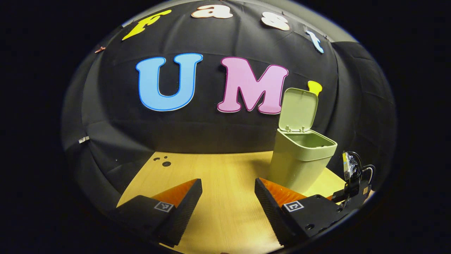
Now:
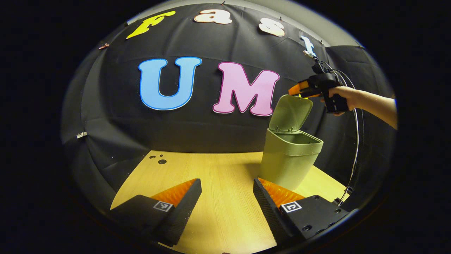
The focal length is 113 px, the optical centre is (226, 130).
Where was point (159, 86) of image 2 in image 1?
[158, 86]
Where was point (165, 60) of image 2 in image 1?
[163, 58]
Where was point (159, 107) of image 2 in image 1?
[160, 107]
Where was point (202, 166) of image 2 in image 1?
[207, 167]
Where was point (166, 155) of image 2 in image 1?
[170, 157]
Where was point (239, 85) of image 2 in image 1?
[245, 82]
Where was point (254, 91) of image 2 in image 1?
[262, 87]
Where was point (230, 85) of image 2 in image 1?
[235, 82]
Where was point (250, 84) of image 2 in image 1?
[257, 80]
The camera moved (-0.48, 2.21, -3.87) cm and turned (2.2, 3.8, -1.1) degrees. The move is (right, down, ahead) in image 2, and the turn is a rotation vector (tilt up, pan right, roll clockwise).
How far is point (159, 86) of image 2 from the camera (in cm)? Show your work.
In image 1: (158, 86)
Lens distortion: too large to triangulate
Depth ~ 42.9 cm
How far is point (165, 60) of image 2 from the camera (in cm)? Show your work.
In image 1: (163, 58)
Lens distortion: too large to triangulate
Depth ~ 38.2 cm
